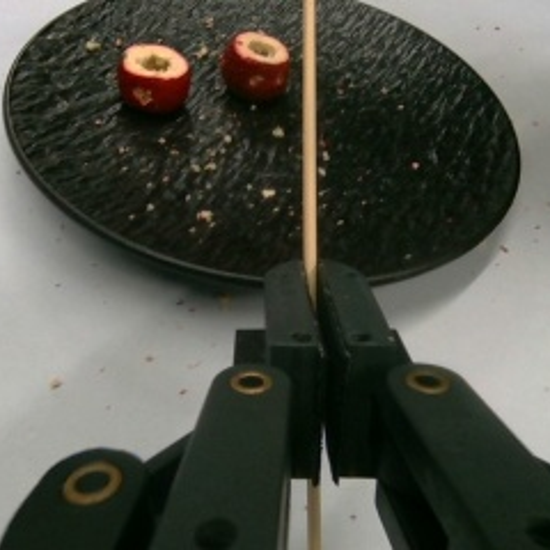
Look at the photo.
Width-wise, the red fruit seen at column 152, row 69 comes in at 28mm.
